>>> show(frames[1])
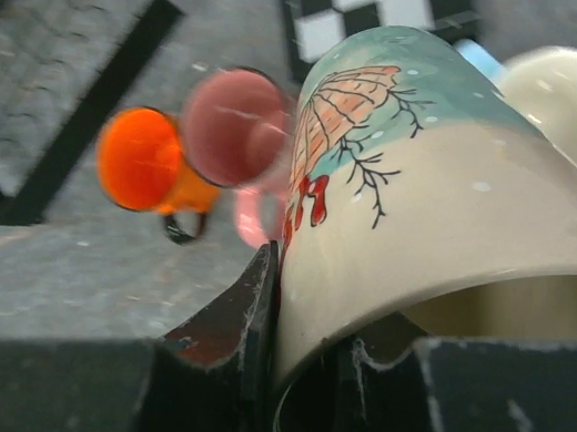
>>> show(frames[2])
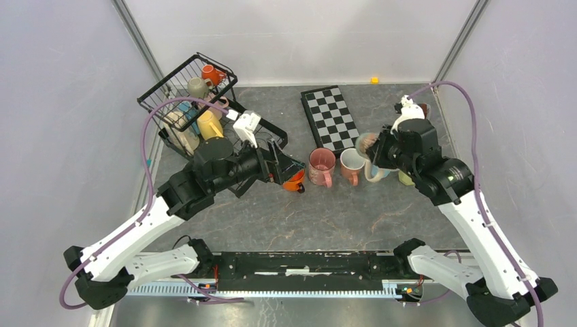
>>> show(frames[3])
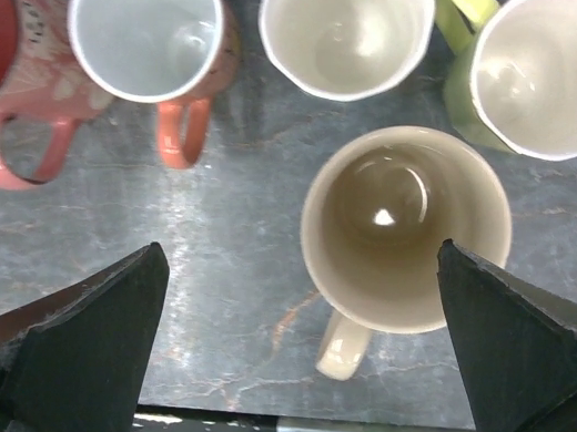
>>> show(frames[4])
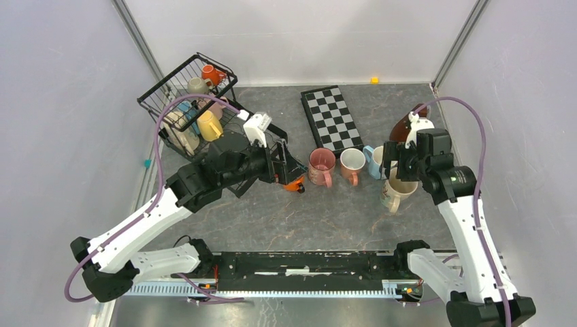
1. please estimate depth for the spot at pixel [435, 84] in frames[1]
12.4 centimetres
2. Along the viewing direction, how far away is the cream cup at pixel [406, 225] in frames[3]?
34.1 centimetres
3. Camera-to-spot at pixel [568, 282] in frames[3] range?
33.7 centimetres
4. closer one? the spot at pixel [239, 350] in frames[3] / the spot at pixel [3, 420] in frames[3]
the spot at pixel [3, 420] in frames[3]
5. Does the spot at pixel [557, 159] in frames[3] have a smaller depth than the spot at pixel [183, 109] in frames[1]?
yes
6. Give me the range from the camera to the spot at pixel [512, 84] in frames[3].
31.3 centimetres
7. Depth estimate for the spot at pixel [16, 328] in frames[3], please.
8.4 centimetres
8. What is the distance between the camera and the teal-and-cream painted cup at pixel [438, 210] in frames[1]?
8.5 centimetres
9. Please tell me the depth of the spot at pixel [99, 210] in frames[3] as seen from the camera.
37.4 centimetres
